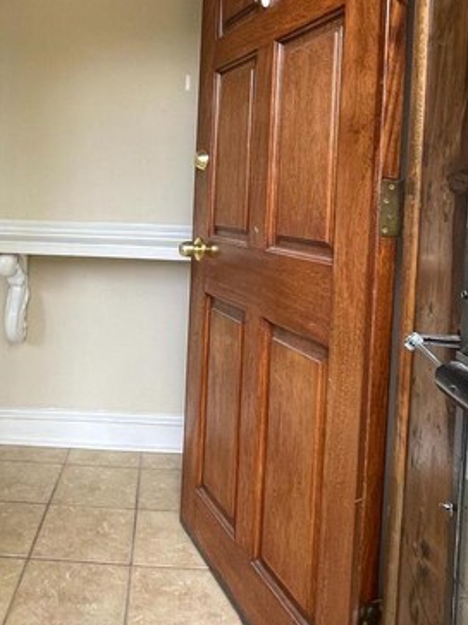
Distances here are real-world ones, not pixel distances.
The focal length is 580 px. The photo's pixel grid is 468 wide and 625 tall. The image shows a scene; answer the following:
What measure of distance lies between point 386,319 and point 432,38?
49 centimetres

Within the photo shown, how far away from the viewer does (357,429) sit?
3.95ft

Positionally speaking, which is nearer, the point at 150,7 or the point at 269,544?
the point at 269,544

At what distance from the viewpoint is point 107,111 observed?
7.37 feet

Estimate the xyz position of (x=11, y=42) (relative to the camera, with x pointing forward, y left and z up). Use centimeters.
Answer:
(213, 90, 110)

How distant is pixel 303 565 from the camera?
139cm

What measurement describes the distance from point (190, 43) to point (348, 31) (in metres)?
1.31

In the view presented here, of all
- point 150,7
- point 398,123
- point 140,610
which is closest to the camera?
point 398,123

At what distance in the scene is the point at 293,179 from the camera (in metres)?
1.35

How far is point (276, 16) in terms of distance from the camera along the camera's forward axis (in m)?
1.37

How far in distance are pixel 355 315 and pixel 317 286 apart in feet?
0.43

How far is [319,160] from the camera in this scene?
49.8 inches

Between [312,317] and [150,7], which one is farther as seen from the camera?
[150,7]

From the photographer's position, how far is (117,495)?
86.9 inches

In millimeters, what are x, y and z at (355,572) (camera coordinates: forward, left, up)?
(1237, -208, -468)

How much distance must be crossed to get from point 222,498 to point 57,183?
1351 mm

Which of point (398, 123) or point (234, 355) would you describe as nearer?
point (398, 123)

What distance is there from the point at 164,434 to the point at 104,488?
414mm

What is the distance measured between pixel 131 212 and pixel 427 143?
1.57m

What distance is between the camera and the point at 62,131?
7.35ft

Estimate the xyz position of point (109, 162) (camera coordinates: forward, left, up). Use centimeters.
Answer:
(230, 52, 63)

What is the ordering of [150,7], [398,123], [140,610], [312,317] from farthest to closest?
[150,7]
[140,610]
[312,317]
[398,123]

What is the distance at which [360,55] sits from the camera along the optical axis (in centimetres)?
109
